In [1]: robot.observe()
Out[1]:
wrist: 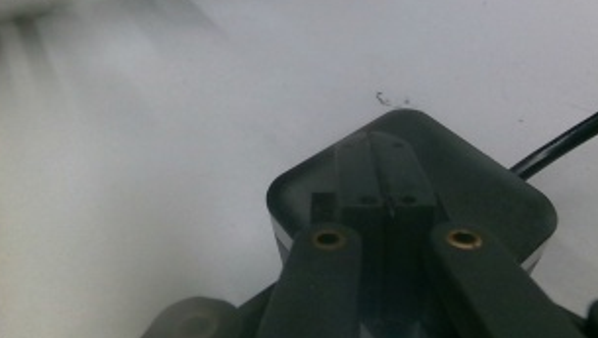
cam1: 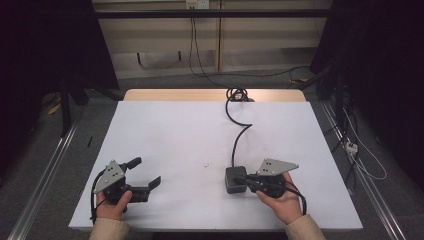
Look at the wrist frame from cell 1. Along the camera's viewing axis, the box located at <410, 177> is 84 mm out.
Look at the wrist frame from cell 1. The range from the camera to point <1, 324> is 168 mm.
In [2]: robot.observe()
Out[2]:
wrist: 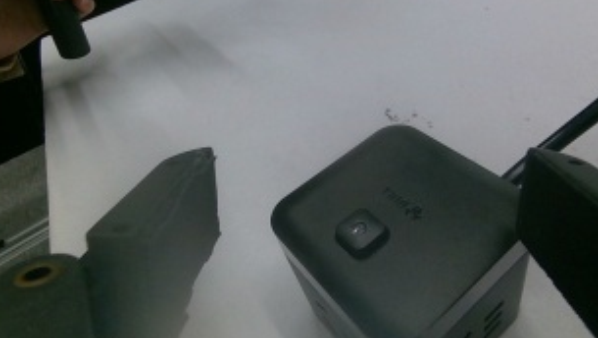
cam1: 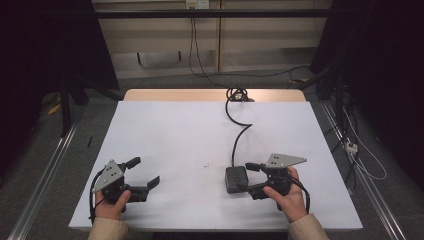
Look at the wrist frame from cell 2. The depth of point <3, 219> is 1453 mm.
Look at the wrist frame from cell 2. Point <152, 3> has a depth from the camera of 468 mm.
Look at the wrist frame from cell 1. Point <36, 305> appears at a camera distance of 171 mm.
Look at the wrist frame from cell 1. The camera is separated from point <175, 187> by 202 mm.
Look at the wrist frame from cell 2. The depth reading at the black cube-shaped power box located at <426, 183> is 124 mm.
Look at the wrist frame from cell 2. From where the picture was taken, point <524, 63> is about 236 mm away.
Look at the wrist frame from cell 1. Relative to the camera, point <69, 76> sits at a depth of 274 mm.
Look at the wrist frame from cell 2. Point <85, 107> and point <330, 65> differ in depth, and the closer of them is point <330, 65>.
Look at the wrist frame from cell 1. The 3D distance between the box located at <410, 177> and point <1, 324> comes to 165 mm.
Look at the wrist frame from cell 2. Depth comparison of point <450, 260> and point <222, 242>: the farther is point <222, 242>.
